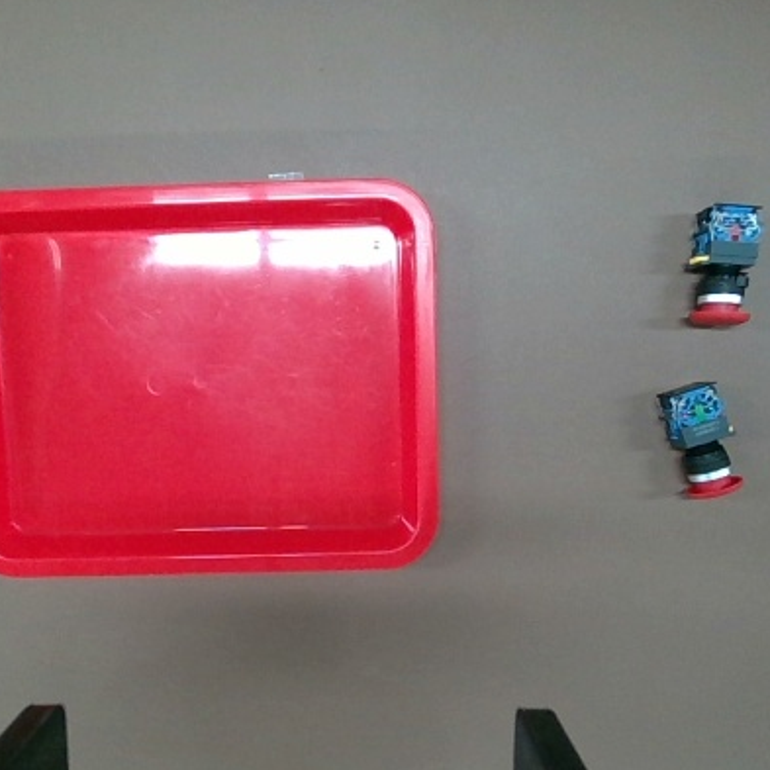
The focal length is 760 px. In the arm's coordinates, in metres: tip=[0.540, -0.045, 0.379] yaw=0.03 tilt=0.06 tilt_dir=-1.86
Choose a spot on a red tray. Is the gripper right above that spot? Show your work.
Red tray: pixel (189, 375)
Where the gripper would land: (336, 446)
Error right in the picture ≈ -0.103 m
Error up in the picture ≈ 0.054 m
Picture right, in the arm's axes = (cos(yaw), sin(yaw)) = (cos(0.03), sin(0.03)) = (1.000, 0.030)
Picture up, in the arm's axes = (-sin(yaw), cos(yaw)) = (-0.030, 1.000)
Move = error right × picture right + error up × picture up = -0.103 × (1.000, 0.030) + 0.054 × (-0.030, 1.000) = (-0.105, 0.051) m
New position = tip + move = (0.540, -0.045) + (-0.105, 0.051) = (0.435, 0.006) m
Length of the move = √((-0.105)² + 0.051²) = 0.117 m
Lined up (within 0.02 m)? 0.117 ≥ 0.02, so no
